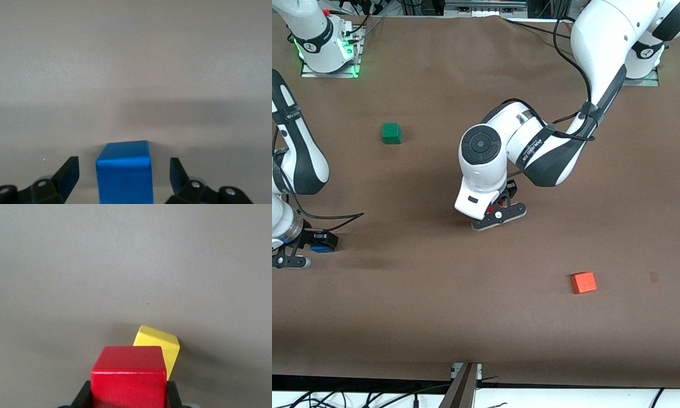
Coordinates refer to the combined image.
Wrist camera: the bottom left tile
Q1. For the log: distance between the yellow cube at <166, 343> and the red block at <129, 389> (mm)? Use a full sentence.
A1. The segment joining the yellow cube at <166, 343> and the red block at <129, 389> has a length of 108 mm.

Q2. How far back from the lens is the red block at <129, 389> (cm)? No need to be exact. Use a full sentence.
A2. In camera coordinates, the red block at <129, 389> has a depth of 13 cm.

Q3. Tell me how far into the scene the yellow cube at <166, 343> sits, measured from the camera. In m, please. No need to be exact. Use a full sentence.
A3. The range from the camera to the yellow cube at <166, 343> is 0.23 m.

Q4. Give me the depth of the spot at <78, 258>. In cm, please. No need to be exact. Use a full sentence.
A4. Seen from the camera, the spot at <78, 258> lies at a depth of 28 cm.

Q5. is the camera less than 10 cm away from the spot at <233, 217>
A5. no

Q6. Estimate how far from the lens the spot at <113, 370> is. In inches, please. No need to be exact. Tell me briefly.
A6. The spot at <113, 370> is at a depth of 5 in.

